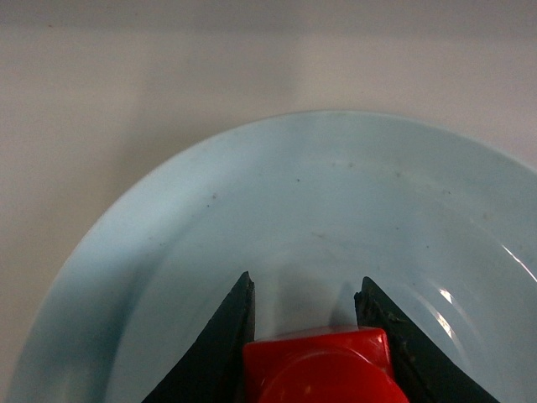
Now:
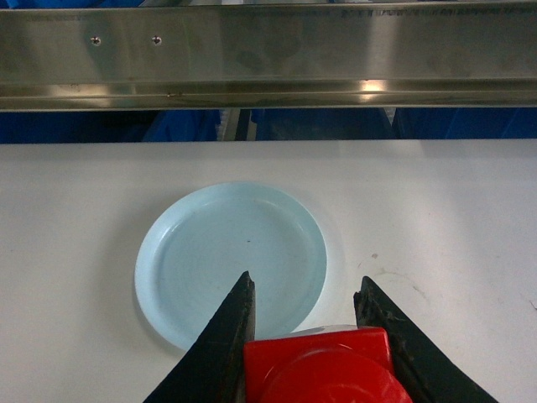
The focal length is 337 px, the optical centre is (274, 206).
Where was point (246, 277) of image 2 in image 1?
on the gripper
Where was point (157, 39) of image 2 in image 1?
out of view
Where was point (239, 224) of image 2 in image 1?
[337, 208]
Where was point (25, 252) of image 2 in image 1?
out of view
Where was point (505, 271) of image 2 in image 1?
out of view
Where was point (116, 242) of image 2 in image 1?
[28, 224]
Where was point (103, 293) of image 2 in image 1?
out of view
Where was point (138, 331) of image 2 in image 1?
out of view
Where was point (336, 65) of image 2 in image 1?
out of view
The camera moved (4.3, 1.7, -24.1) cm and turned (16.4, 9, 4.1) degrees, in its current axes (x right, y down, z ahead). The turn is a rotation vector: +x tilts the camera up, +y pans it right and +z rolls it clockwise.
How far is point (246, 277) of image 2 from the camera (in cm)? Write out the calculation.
In image 1: it moves with the camera, so can't triangulate
Depth by eye ≈ 9.4 cm
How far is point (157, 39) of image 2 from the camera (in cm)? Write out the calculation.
In image 1: out of view, so can't triangulate
Depth by eye ≈ 31.1 cm
